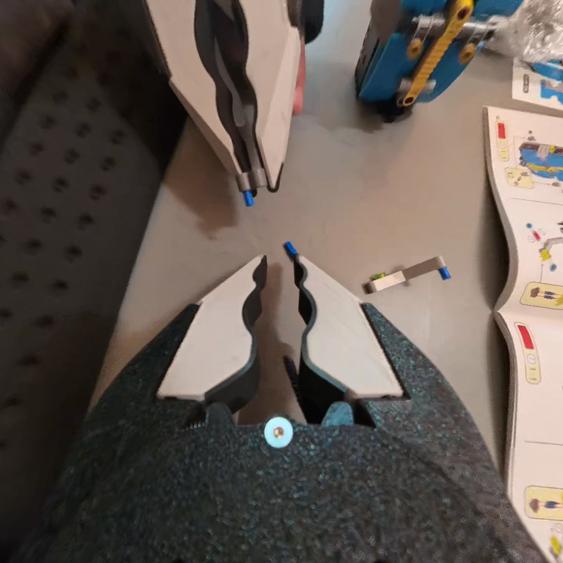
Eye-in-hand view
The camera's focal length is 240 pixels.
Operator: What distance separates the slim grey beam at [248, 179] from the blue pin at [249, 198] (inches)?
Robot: 0.3
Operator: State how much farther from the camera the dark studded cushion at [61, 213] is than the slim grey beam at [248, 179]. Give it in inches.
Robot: 1.2
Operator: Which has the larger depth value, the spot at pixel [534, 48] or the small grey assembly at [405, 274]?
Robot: spot at pixel [534, 48]
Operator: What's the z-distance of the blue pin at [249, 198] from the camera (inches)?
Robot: 4.8
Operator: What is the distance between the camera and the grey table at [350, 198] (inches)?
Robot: 7.3
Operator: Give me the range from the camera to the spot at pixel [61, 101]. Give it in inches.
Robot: 6.4
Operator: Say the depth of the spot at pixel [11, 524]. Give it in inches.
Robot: 4.7
